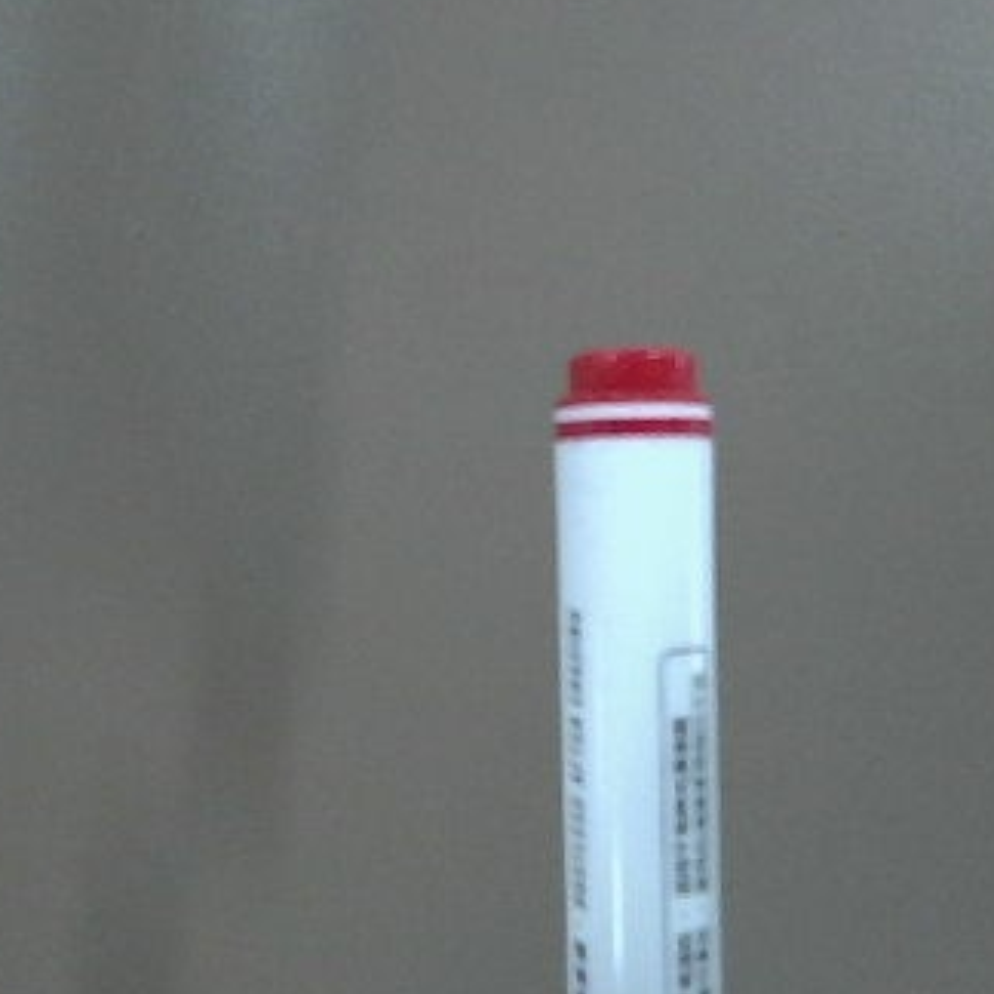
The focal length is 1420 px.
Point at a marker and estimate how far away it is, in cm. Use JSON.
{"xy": [636, 418], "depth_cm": 12.0}
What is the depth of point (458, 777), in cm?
26.0
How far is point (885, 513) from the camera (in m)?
0.268
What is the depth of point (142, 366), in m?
0.259
